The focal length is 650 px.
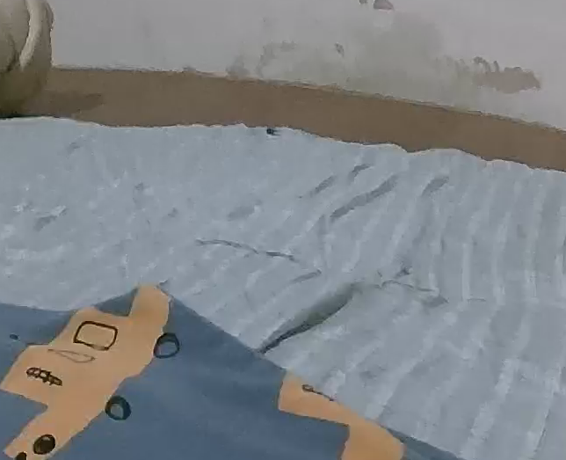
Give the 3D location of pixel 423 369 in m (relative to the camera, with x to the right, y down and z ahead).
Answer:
(0.057, 0.054, 0.254)

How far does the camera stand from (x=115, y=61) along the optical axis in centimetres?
166.2

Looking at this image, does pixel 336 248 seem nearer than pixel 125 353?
No

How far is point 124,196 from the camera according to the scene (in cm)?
45.3

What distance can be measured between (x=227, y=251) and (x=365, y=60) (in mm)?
1149

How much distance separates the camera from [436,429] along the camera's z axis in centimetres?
21.6

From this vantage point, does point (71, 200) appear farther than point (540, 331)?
Yes

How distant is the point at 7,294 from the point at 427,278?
0.214m

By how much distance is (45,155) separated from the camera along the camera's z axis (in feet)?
1.850

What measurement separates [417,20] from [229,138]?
88.7 cm

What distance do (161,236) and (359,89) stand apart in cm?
113.9

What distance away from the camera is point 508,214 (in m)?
0.436

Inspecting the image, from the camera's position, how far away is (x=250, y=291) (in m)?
0.316

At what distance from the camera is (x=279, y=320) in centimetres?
28.6

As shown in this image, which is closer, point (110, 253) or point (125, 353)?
point (125, 353)

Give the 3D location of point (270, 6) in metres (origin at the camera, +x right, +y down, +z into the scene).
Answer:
(-0.017, -0.520, 1.466)

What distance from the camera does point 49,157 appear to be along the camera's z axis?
21.92 inches

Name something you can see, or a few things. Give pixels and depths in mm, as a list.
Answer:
- pale blue bedspread (490, 269): 353 mm
